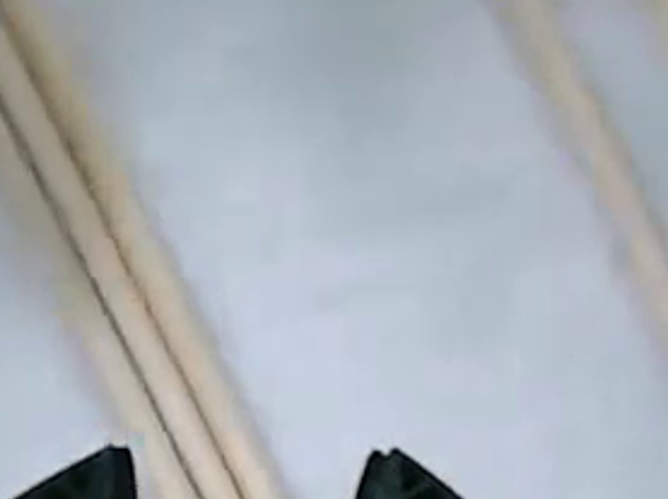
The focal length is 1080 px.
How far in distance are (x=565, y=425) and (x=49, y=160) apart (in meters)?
0.09

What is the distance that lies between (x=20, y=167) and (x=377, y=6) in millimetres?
57

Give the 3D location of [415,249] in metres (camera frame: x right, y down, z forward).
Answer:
(0.013, 0.000, 0.172)

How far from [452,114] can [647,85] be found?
0.099 ft

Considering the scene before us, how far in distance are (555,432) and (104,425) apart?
0.242 feet

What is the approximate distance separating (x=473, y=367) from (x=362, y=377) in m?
0.02

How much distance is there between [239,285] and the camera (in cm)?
16.7

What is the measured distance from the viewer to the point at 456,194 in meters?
0.17

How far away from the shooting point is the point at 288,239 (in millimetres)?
167

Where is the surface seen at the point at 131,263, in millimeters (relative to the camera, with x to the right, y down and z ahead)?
(-31, 2, 163)

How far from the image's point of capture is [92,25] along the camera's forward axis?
0.514 ft

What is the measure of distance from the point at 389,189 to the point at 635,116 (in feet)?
0.13

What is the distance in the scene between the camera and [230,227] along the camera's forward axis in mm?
165

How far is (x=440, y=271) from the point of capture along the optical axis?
0.569 ft

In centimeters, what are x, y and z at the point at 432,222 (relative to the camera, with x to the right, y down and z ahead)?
(1.5, -0.4, 17.2)

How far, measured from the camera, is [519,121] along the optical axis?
17.2 centimetres

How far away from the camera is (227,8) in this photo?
0.16 m

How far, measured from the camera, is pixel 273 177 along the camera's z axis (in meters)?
0.17
